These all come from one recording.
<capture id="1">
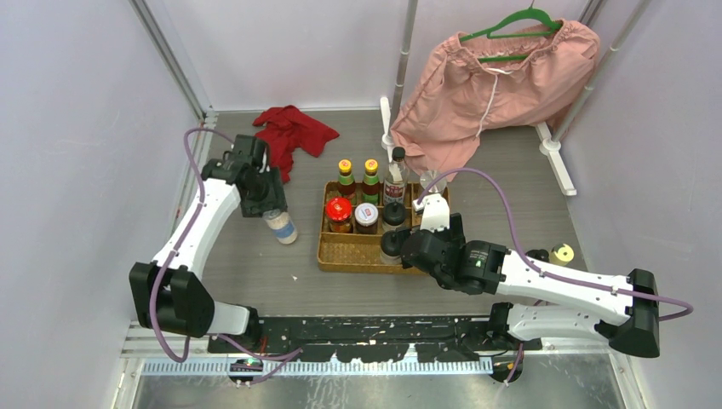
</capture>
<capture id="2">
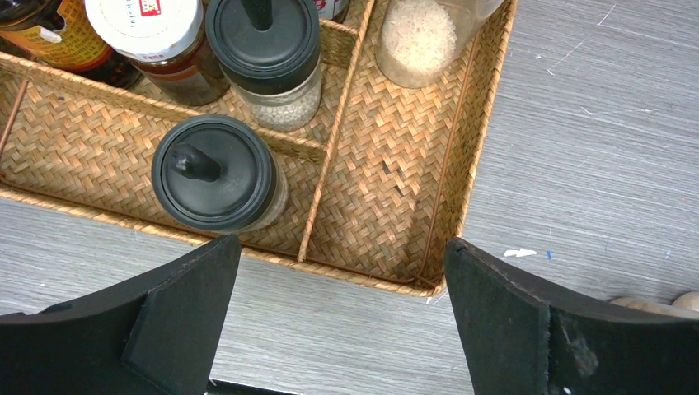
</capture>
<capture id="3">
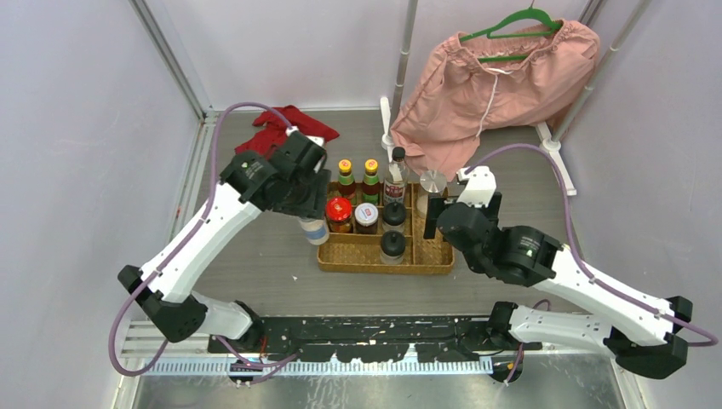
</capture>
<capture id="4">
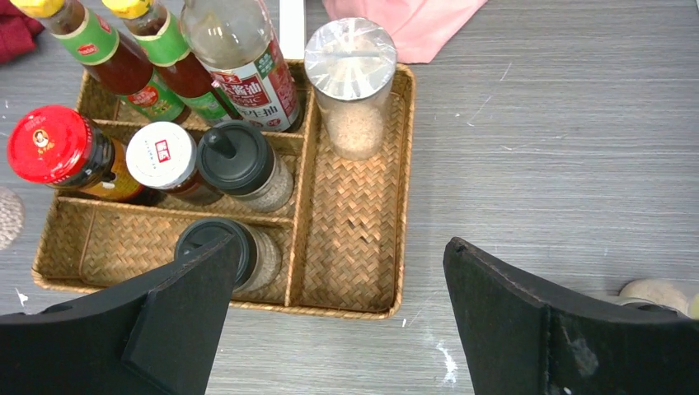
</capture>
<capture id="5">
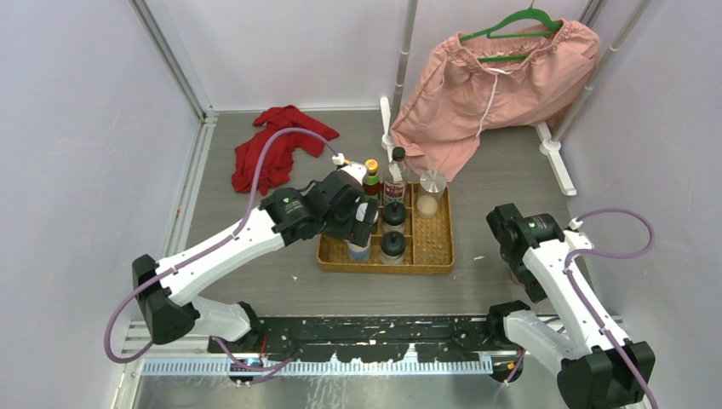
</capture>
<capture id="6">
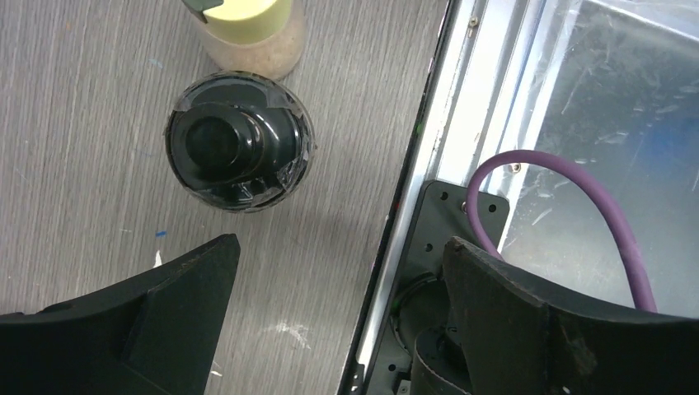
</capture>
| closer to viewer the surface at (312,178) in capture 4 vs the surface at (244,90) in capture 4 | The surface at (244,90) in capture 4 |
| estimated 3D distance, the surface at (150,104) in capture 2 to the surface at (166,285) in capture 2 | 18.5 centimetres |
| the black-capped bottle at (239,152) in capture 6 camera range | 11.2 centimetres |
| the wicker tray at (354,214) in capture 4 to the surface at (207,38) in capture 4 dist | 22.2 centimetres |
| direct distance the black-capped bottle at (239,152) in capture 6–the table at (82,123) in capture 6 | 18.3 centimetres |
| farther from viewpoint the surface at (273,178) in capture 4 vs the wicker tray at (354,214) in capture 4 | The wicker tray at (354,214) in capture 4 |
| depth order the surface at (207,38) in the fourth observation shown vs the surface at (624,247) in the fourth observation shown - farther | The surface at (624,247) in the fourth observation shown |
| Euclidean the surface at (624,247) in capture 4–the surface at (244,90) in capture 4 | 41.1 centimetres |
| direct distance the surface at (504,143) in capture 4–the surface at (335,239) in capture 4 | 21.9 centimetres |
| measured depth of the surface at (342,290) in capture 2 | 29.4 centimetres |
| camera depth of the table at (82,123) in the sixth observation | 22.9 centimetres |
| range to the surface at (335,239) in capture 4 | 38.8 centimetres |
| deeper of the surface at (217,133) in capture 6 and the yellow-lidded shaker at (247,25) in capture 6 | The yellow-lidded shaker at (247,25) in capture 6 |
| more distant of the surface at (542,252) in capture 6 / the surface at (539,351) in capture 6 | The surface at (542,252) in capture 6 |
